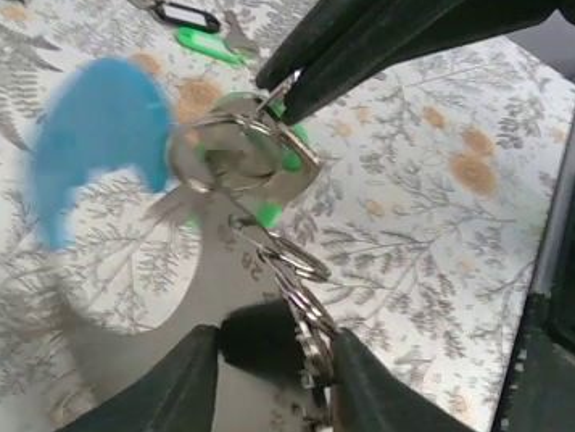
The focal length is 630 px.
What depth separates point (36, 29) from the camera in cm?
37.4

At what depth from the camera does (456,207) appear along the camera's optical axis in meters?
0.42

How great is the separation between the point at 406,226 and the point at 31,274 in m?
0.22

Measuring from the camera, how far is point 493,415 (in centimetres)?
32.6

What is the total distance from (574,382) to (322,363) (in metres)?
0.29

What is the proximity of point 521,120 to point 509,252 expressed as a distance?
0.16 meters

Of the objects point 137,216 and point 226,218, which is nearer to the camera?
point 226,218

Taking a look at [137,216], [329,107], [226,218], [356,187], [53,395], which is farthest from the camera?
[329,107]

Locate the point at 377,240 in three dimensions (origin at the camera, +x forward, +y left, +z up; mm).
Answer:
(374, -54, -15)

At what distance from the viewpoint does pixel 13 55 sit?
0.35m

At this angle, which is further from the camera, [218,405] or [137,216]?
[137,216]

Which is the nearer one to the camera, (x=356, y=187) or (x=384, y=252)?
(x=384, y=252)

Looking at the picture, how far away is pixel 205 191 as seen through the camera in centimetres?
13.9

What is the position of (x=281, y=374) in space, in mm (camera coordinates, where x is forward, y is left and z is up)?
(139, 1, -36)

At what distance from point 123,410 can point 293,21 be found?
43.5 cm

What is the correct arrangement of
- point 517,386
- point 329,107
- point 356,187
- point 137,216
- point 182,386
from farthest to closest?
point 329,107, point 356,187, point 517,386, point 137,216, point 182,386

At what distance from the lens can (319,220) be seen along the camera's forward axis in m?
0.37

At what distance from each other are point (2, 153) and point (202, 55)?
0.515ft

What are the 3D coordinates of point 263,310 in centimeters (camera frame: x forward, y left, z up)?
(14.1, 0.5, -2.1)

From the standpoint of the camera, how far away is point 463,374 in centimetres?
33.5

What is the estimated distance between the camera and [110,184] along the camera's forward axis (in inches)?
12.75

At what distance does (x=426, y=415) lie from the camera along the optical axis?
9.1 centimetres

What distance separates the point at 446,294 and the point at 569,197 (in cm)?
17.7
